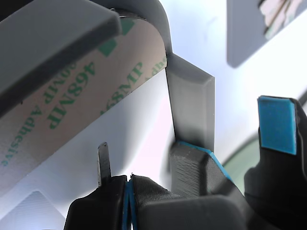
how far away is the point at (241, 84) from the point at (75, 130)
(A) 338 millimeters
(B) 553 millimeters
(C) 1475 millimeters
(D) 903 millimeters
A
Need depth of the point at (281, 76) from the camera.
(A) 889 millimeters
(B) 504 millimeters
(C) 2764 millimeters
(D) 1567 millimeters
B
What's the distance from my viewpoint to the point at (82, 42)?
(A) 69 millimeters
(B) 44 millimeters
A
If I'm looking through this camera, how far away is the point at (241, 84)?
(A) 753 millimeters
(B) 224 millimeters
(C) 411 millimeters
C
Where along the depth axis is the point at (223, 72), counting from the camera?
(A) 206 millimeters
(B) 637 millimeters
(C) 362 millimeters
(D) 1122 millimeters
C
distance camera the point at (76, 172)
(A) 117 millimeters
(B) 231 millimeters
(C) 59 millimeters
(D) 30 millimeters
A
